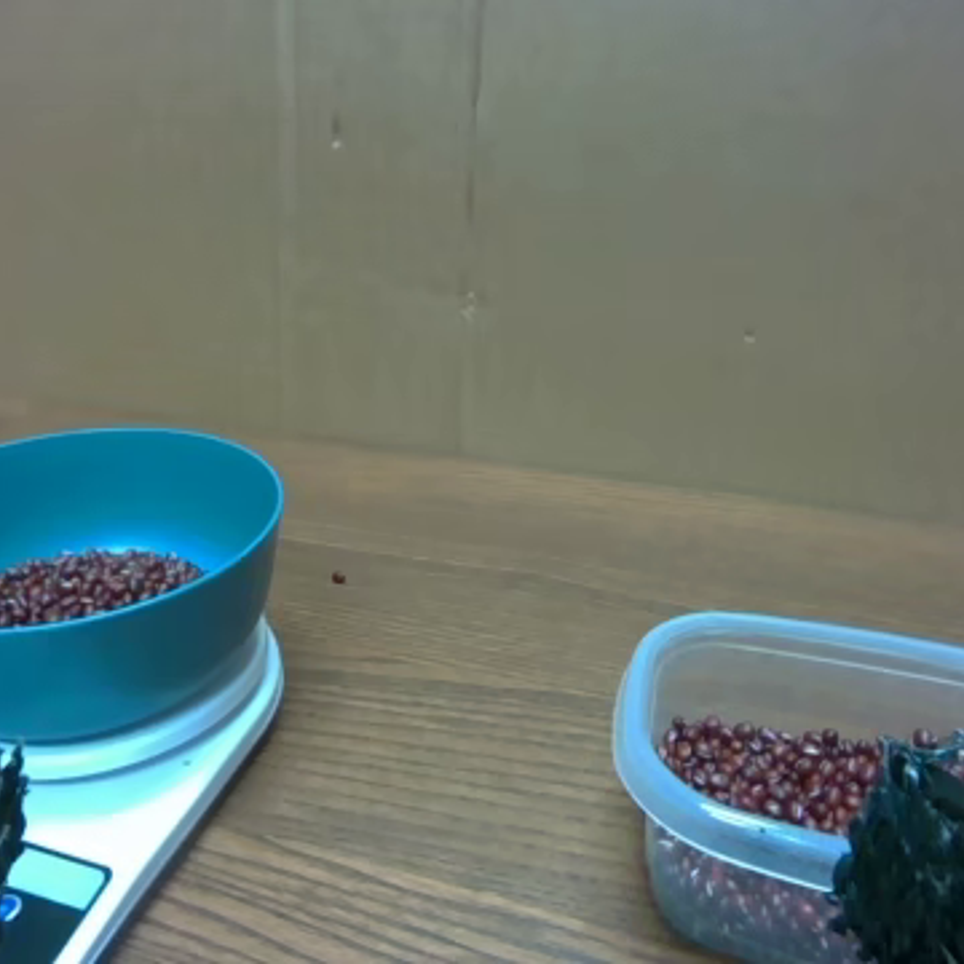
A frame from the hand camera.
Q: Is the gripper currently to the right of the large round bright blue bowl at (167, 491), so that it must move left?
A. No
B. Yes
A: B. Yes
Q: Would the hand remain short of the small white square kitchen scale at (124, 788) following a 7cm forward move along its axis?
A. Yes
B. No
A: A. Yes
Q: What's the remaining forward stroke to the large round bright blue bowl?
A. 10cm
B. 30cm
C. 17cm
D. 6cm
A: B. 30cm
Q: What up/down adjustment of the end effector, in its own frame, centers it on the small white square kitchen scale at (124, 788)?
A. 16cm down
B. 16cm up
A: A. 16cm down
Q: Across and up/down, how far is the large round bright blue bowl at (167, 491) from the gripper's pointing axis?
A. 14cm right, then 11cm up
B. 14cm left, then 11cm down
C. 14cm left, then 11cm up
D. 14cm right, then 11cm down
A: B. 14cm left, then 11cm down
